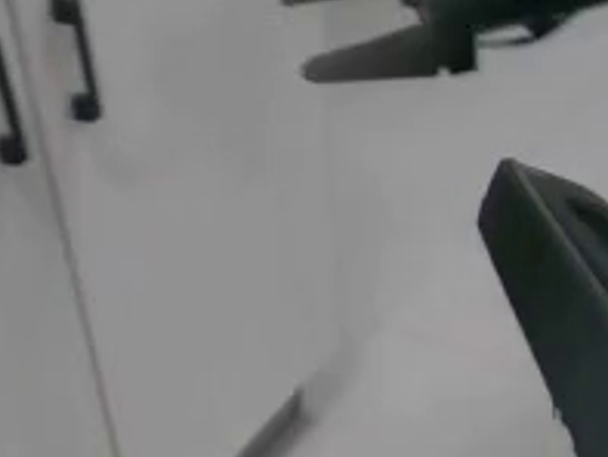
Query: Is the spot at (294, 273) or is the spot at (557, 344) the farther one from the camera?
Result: the spot at (294, 273)
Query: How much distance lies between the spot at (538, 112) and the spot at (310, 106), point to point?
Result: approximately 103.9 centimeters
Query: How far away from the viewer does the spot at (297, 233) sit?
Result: approximately 118.3 centimeters
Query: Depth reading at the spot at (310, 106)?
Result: approximately 114.0 centimeters
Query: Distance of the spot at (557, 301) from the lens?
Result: approximately 11.3 centimeters
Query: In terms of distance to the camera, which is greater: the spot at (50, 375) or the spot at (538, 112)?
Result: the spot at (538, 112)
